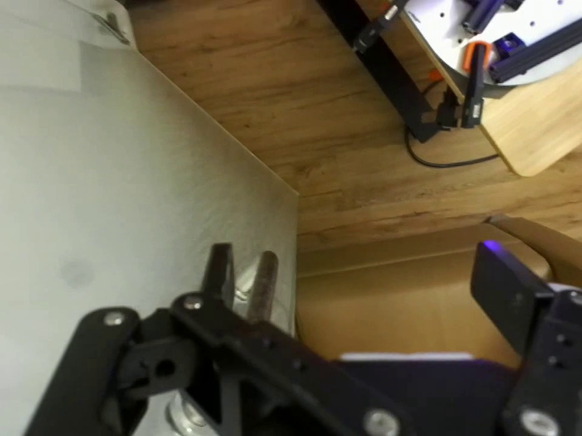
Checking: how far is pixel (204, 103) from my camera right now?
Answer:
135.1 cm
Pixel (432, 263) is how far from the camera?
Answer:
108.3 cm
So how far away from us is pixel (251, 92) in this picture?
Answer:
133.8 cm
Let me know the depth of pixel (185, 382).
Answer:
11.5 cm
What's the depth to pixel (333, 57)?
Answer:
131.0 cm
